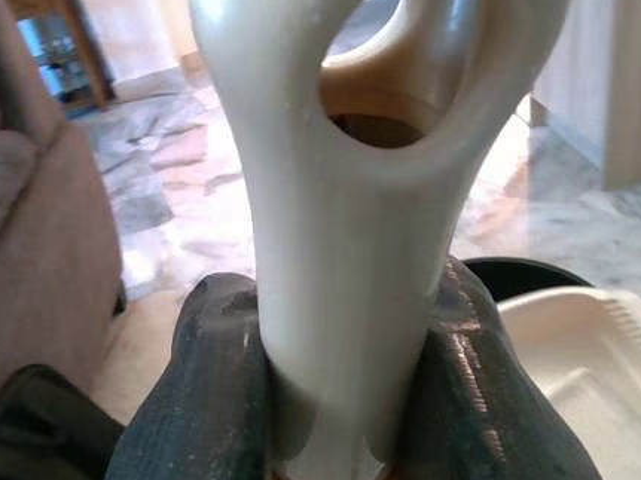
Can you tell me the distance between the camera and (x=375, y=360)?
0.070 metres

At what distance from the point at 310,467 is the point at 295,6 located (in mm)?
60

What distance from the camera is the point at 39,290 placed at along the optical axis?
91.2cm

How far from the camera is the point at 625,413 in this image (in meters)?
0.488

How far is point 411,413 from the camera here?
7.7 centimetres

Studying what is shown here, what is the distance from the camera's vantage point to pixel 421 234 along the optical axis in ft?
0.207

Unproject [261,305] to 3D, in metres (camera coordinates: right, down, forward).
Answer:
(-0.007, 0.008, 0.072)

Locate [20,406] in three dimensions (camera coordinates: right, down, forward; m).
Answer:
(-0.390, 0.216, 0.753)

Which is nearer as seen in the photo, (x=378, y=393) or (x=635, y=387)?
(x=378, y=393)

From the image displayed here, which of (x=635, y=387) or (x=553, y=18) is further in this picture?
(x=635, y=387)

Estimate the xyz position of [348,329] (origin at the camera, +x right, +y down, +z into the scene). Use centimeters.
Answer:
(0.3, 1.0, 6.6)

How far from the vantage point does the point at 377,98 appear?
7.2 cm

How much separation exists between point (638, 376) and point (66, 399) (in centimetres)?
68.6

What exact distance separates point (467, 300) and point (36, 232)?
98.5 cm

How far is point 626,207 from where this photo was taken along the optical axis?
1.367 metres

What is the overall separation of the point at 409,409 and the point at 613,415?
48.5 cm

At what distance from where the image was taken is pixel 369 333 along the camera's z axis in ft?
0.219

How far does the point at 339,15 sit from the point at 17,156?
1.037 m

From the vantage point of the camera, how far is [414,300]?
0.067 m
